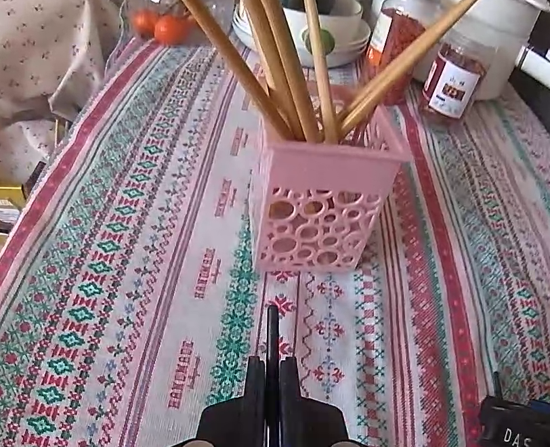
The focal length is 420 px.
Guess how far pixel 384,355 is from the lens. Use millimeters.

Approximately 232 millimeters

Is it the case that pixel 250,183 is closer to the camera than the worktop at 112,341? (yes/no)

No

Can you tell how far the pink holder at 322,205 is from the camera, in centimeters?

Approximately 23.1 centimeters

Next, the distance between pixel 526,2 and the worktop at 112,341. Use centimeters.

Approximately 53.1 centimeters

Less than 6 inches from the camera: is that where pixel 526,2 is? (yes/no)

No

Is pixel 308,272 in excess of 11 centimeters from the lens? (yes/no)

Yes

